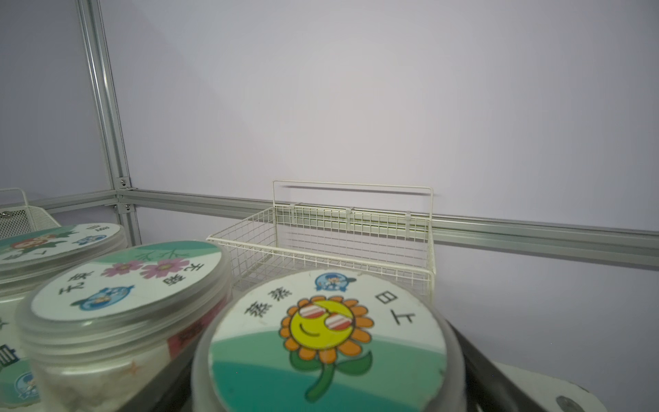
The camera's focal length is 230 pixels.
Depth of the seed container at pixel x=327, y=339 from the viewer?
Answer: 7.1 cm
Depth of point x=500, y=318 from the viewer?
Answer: 33.6 cm
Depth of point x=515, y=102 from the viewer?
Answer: 28.0 cm
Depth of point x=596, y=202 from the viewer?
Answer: 27.0 cm
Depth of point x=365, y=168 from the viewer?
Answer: 36.3 cm
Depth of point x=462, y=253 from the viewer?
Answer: 33.8 cm
